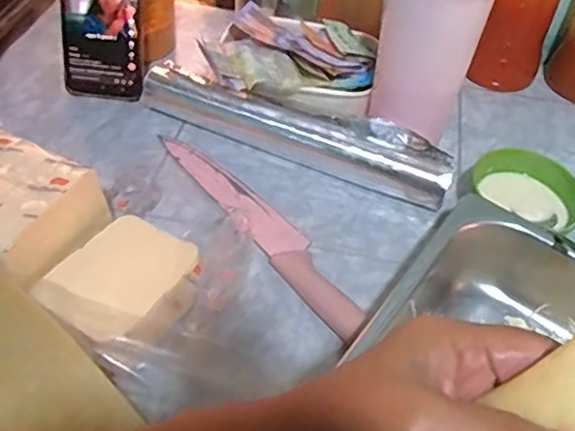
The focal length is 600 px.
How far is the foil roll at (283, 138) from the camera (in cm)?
56.9
